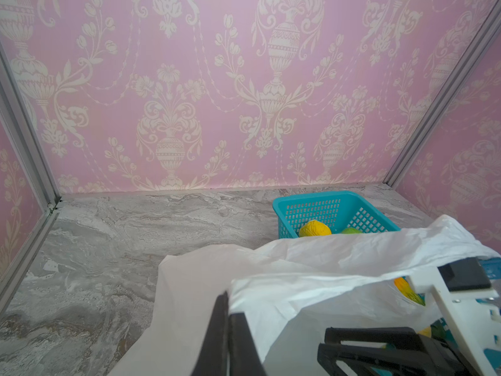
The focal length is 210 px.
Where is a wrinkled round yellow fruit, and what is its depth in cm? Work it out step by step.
Location: (316, 229)
Edge pixels: (300, 229), (328, 227)
Size in the image = sqrt((328 - 300)**2 + (229 - 227)**2) = 28 px
Real size ~ 6.3 cm
Depth = focal length * real size / size in the image = 210 * 6.3 / 28 = 47.2 cm
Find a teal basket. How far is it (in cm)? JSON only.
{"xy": [341, 209], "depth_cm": 57.3}
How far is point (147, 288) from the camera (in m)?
0.406
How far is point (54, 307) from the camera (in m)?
0.359
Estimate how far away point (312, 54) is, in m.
0.546
